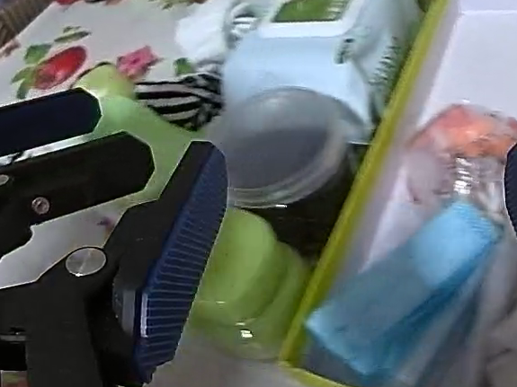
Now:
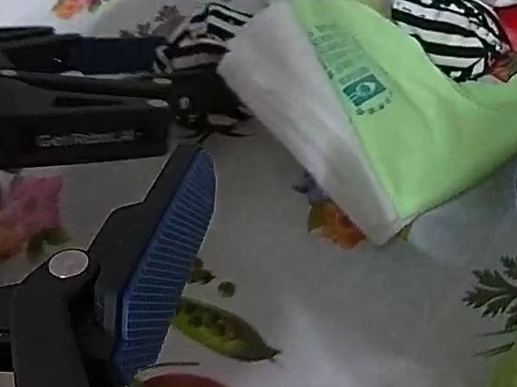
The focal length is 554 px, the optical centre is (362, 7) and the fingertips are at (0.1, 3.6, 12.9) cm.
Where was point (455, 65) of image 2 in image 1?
[182, 118]
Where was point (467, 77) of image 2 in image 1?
[196, 125]
